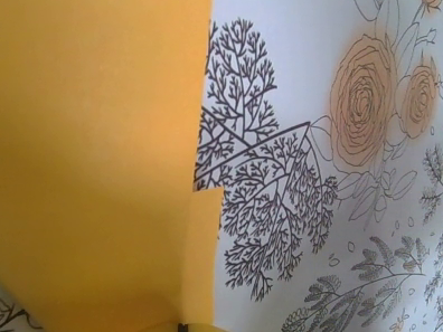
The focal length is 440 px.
- Is the orange-yellow paper near (35,106) farther from the camera than the spot at pixel (415,98), or is it the other way around?
[A] the orange-yellow paper near (35,106)
[B] the spot at pixel (415,98)
- [B]
- How far off is the spot at pixel (407,273) from whoever took this picture?
[A] 12.8 centimeters
[B] 19.1 centimeters
- [B]
- What's the camera's distance to the spot at pixel (146,205)?
[A] 3.3 centimeters
[B] 12.2 centimeters
[C] 7.9 centimeters
[D] 5.1 centimeters
- [C]
- Give me the depth of the spot at pixel (273,171).
[A] 18.5 centimeters
[B] 11.0 centimeters
- [B]
- Need depth of the spot at pixel (390,327) from the camera.
[A] 30.3 centimeters
[B] 48.7 centimeters
[C] 18.8 centimeters
[D] 11.7 centimeters
- [C]
- For the log: distance between the spot at pixel (407,273) and the orange-yellow paper near (35,106)?
[A] 8.4 centimeters
[B] 4.1 centimeters
[C] 17.5 centimeters
- [C]
